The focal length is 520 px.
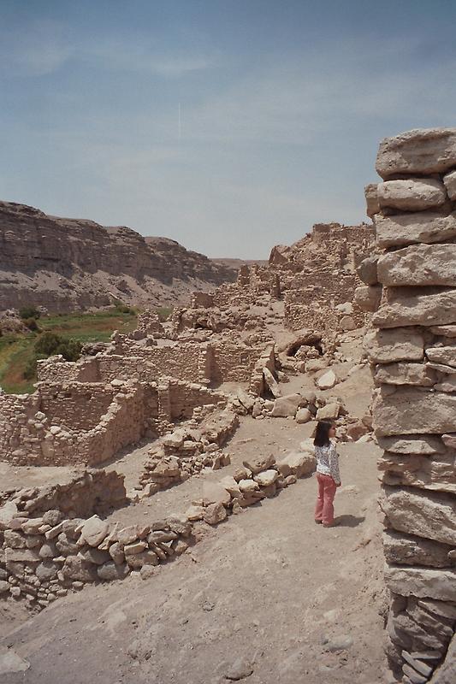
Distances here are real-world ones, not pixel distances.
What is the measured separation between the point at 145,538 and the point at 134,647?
133 cm

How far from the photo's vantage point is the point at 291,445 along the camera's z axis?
10.2m

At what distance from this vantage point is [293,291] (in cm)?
2106

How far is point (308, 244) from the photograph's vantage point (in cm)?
3478

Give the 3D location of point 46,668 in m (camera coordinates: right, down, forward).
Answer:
(-1.70, 3.05, 4.89)

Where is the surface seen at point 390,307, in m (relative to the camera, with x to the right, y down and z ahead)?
(1.13, -0.24, 3.63)

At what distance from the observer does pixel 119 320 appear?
53125mm

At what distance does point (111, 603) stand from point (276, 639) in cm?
196

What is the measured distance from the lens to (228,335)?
61.3 feet

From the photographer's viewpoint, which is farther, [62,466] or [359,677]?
[62,466]

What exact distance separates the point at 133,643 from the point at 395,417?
3.32 metres

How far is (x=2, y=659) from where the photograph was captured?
5121 mm

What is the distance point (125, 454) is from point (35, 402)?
7.71ft

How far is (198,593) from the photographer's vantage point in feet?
17.6

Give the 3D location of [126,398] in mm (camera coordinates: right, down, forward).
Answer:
(-2305, 1288, 11828)

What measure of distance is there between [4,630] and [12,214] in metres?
82.3

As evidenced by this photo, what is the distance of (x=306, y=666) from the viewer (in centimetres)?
418

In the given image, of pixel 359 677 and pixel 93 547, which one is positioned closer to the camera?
pixel 359 677

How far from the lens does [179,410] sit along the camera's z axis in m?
12.9

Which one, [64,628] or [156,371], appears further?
[156,371]

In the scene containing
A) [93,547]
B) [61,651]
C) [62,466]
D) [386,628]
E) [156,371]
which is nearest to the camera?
[386,628]

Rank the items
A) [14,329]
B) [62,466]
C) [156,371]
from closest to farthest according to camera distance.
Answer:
[62,466]
[156,371]
[14,329]

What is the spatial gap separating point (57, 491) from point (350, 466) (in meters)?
4.36
